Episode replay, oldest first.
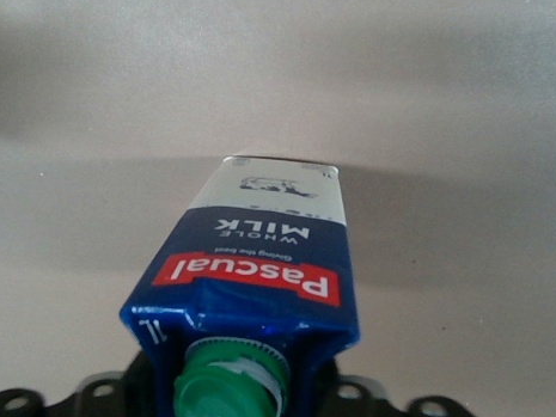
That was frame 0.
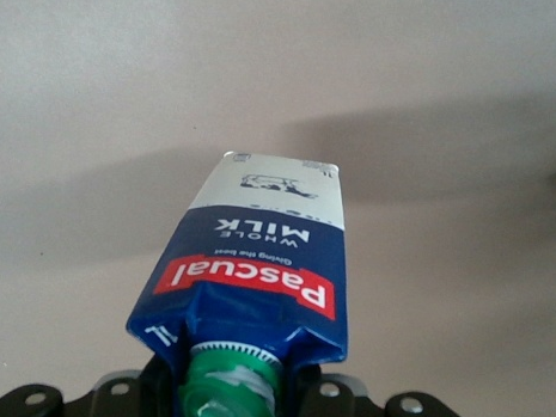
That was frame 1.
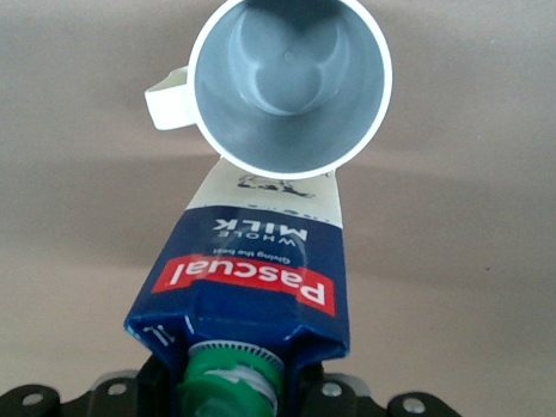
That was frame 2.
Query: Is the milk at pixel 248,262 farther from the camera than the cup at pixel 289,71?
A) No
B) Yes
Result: A) No
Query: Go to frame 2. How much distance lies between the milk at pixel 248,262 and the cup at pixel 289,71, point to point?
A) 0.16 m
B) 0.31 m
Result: A) 0.16 m
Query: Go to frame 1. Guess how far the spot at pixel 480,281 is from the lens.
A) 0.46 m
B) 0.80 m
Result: A) 0.46 m
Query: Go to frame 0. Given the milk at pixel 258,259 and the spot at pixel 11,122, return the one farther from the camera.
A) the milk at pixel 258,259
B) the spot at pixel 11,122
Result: B) the spot at pixel 11,122
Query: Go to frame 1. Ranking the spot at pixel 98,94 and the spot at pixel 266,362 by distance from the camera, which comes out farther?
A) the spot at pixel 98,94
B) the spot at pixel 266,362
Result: A) the spot at pixel 98,94
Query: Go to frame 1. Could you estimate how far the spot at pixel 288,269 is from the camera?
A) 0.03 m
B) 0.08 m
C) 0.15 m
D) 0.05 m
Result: C) 0.15 m
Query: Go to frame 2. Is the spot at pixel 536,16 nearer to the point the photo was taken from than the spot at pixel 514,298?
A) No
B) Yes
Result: B) Yes
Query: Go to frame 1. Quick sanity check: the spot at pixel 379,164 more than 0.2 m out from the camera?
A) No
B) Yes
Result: B) Yes
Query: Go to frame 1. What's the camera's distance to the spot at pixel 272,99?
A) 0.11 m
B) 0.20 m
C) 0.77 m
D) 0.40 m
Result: D) 0.40 m
